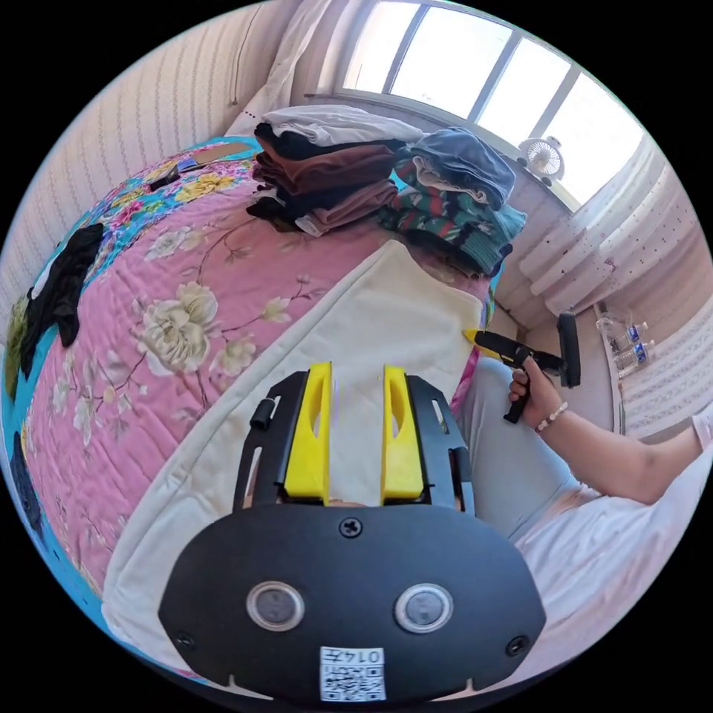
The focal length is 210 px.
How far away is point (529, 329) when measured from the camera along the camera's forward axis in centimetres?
151.2

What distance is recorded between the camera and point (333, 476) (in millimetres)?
237

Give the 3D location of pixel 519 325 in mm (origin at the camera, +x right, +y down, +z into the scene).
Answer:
(1451, -350, 1545)

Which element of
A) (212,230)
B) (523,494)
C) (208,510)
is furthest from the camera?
(212,230)

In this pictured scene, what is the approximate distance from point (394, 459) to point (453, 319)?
0.367 m

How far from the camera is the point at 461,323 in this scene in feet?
1.229

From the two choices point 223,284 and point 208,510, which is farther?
point 223,284

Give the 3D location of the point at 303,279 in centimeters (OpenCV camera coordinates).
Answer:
(-10.5, -16.0, 36.9)

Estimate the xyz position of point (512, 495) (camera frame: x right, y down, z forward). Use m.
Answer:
(0.277, 0.236, 0.273)

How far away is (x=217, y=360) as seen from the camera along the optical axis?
28.4 centimetres

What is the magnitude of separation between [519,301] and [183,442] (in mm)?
2023

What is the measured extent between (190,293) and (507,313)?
204.5 cm

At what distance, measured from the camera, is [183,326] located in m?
0.288

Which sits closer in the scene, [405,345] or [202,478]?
[202,478]

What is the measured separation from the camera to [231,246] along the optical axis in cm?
36.3

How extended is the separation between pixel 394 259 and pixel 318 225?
19.7cm

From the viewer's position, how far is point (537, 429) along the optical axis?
0.294 metres

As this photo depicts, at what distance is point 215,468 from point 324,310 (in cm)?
26.7

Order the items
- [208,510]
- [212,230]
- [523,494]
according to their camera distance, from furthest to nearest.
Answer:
1. [212,230]
2. [523,494]
3. [208,510]

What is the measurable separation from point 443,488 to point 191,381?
13.97 inches

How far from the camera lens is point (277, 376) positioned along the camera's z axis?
10.30 inches

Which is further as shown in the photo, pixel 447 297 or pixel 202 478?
pixel 447 297

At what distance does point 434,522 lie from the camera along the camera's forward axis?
4.6 cm
